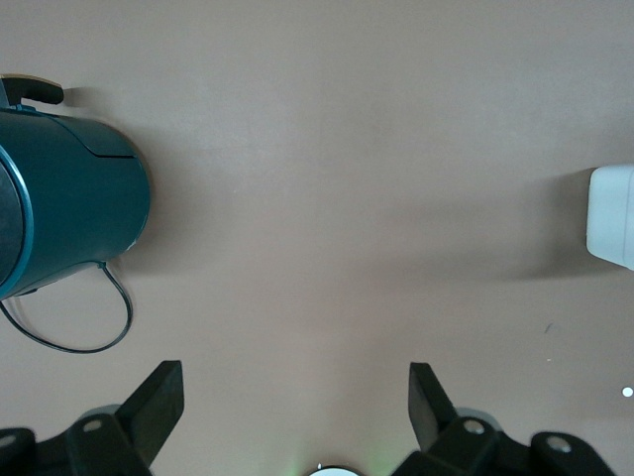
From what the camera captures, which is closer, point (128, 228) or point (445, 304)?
point (128, 228)

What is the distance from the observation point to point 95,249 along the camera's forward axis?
0.503 meters

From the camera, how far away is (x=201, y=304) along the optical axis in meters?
0.654

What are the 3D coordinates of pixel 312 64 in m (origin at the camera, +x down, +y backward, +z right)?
(-0.267, -0.577, -0.011)

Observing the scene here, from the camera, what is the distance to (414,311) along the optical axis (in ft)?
2.111

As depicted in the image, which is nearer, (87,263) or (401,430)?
(87,263)

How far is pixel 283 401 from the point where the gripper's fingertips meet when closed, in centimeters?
56.6

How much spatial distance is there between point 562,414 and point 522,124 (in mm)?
504

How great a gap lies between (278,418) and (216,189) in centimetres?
41.9

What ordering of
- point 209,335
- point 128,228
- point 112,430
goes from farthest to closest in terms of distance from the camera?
point 209,335 → point 128,228 → point 112,430

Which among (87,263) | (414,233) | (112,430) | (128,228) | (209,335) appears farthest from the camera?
(209,335)

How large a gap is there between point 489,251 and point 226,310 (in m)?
0.448

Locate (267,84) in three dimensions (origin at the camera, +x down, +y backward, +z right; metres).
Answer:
(-0.240, -0.584, -0.080)

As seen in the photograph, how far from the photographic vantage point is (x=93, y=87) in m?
0.594

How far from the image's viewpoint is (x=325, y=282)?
63.9 cm

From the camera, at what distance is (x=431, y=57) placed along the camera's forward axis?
22.41 inches

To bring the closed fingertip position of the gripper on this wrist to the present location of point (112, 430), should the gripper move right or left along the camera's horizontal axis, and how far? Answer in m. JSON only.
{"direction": "left", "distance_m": 0.046}

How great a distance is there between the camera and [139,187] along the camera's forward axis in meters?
0.578

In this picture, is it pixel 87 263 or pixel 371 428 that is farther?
pixel 371 428

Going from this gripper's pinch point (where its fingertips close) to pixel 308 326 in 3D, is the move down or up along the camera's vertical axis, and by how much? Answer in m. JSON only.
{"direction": "down", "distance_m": 0.082}

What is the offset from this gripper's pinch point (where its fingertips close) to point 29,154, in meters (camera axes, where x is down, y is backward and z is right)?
(-0.152, -0.226, -0.288)

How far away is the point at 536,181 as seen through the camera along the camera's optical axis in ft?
1.962

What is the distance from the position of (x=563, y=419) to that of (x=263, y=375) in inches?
21.09

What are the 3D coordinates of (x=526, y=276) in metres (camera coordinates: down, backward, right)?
(0.056, -0.626, 0.339)

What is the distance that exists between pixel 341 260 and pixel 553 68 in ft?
1.410

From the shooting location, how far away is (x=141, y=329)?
2.188ft

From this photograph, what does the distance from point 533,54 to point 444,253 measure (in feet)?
1.062
